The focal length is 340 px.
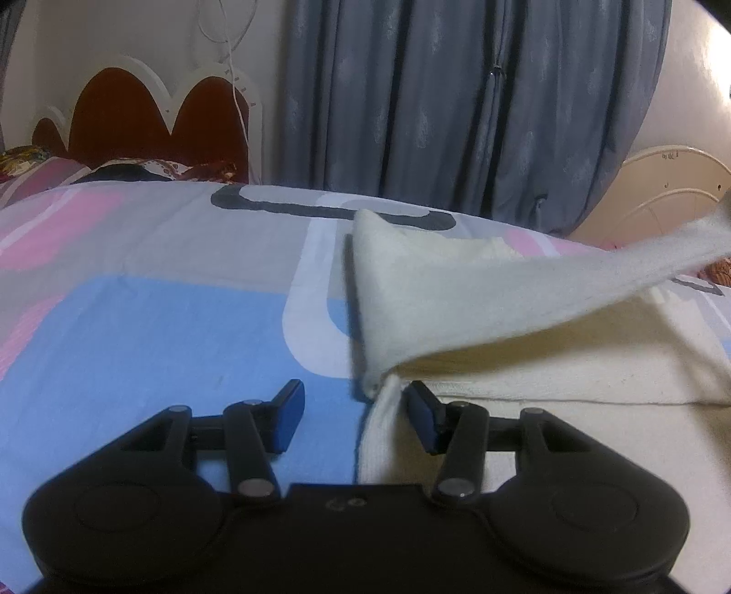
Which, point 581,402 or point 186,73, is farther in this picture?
point 186,73

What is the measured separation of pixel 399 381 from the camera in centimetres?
15.0

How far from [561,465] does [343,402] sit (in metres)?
0.100

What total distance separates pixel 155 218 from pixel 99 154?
1331 mm

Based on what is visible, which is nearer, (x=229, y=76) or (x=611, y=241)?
(x=229, y=76)

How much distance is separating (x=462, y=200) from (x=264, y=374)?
1.149 metres

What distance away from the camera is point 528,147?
94.7 centimetres

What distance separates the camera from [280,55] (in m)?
0.910

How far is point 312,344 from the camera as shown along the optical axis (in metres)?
0.173

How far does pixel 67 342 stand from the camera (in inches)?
5.76

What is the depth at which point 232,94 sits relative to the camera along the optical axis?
95.9 cm

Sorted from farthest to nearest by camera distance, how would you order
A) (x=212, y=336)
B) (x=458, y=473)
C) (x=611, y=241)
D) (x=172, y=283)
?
(x=611, y=241), (x=172, y=283), (x=212, y=336), (x=458, y=473)

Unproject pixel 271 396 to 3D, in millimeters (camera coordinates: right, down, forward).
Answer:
(-38, 36, 146)

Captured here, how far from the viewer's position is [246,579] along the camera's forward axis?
3.9 centimetres

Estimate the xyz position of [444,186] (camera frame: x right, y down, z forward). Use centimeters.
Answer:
(31.1, -45.7, 112.9)

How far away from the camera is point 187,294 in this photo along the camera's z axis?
0.191 metres

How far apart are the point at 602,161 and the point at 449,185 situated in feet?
1.996

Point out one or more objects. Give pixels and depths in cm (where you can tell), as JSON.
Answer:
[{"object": "grey-blue curtain", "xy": [456, 92], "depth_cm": 92.6}, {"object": "cream cloth", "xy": [480, 292]}, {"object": "patterned bedsheet", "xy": [137, 319], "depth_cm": 16.9}]
